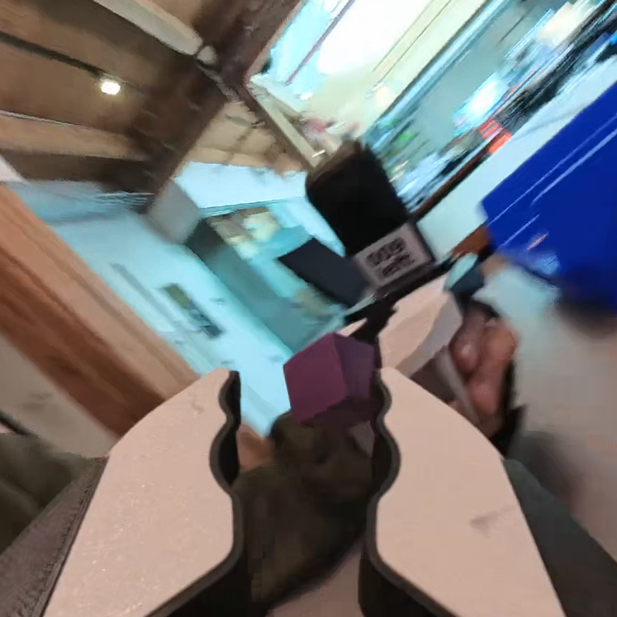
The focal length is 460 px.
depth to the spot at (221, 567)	6.4 cm
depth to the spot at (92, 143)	470.6 cm
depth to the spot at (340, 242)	29.5 cm
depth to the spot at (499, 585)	6.1 cm
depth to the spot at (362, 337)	22.6 cm
